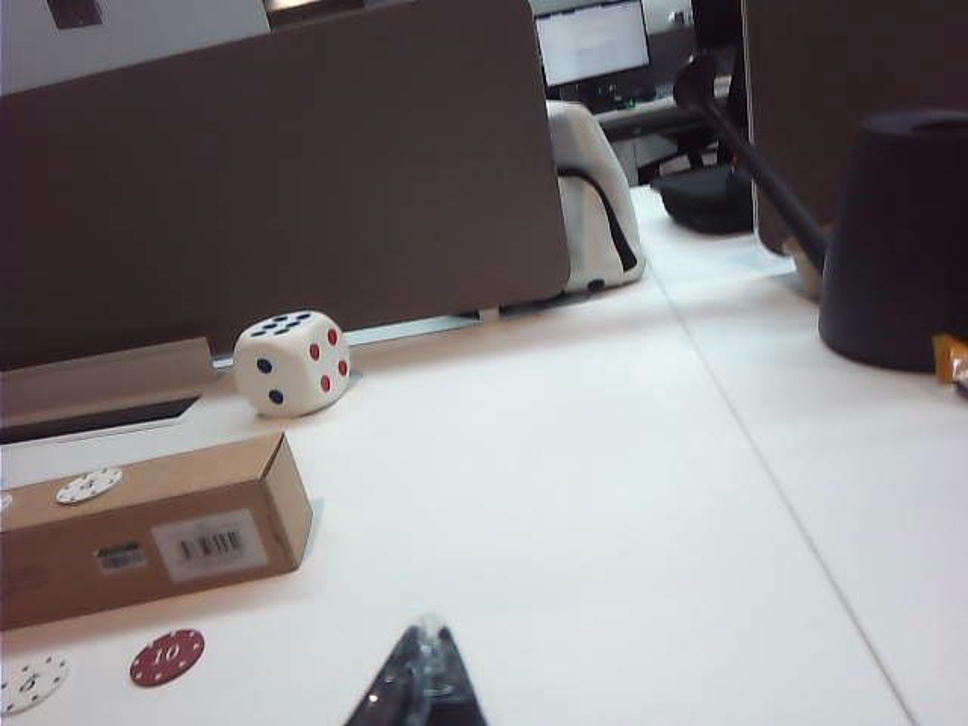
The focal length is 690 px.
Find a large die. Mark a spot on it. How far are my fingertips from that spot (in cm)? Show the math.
Where the fingertips would meet: pixel (428, 628), depth ≈ 9.6 cm
Large die: pixel (291, 366), depth ≈ 62.7 cm
Forward = object depth - fingertip depth = 62.7 - 9.6 = 53.1 cm
Right of the fingertips ≈ -17.5 cm
Down from the fingertips ≈ -3.2 cm
Total distance = sqrt(forward^2 + right^2 + down^2) = sqrt(53.1^2 + (-17.5)^2 + (-3.2)^2) = 56.0 cm
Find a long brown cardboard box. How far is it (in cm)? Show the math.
Pixel: (220, 515)
Edges: (133, 463), (161, 597)
Apparent span = sqrt((161 - 133)^2 + (597 - 463)^2) = 137 px
Real span ≈ 8.8 cm
Depth = focal length * real span / apparent span = 690 * 8.8 / 137 = 44.3 cm
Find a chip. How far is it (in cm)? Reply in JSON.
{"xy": [176, 651], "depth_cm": 37.7}
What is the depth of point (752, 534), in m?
0.374
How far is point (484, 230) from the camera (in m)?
0.743
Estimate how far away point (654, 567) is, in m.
0.365
